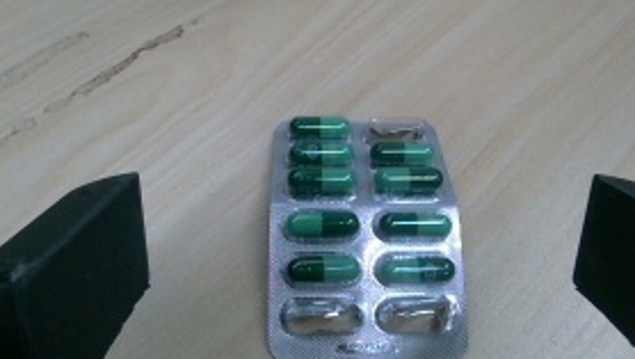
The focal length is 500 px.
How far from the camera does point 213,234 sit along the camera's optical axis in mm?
161

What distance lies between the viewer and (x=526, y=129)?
186 mm

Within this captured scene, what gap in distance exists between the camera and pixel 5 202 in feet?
0.53

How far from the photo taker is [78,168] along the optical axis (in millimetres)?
168

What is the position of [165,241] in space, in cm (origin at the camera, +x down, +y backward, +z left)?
(2.0, -16.0, 4.9)

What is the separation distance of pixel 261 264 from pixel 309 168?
0.03m

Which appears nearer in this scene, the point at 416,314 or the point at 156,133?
the point at 416,314

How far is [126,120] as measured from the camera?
0.18 m

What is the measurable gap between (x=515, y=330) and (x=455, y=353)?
0.067 ft

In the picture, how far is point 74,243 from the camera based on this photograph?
0.07m

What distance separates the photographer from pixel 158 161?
0.17m

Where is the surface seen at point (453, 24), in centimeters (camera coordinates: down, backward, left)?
(-6.6, -20.9, -5.8)

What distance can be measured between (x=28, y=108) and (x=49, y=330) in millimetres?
140

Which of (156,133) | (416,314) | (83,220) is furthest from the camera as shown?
(156,133)

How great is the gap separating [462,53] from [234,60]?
0.304 feet

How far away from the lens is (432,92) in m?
0.19

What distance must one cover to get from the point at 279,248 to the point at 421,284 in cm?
4.4

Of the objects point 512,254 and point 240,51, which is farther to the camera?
point 240,51

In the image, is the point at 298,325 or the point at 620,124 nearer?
the point at 298,325

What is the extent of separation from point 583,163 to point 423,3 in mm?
93

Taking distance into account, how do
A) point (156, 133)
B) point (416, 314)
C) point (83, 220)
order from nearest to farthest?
point (83, 220), point (416, 314), point (156, 133)

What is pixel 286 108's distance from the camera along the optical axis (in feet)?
0.60

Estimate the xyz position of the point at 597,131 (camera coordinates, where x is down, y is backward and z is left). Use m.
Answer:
(-0.018, -0.187, -0.106)
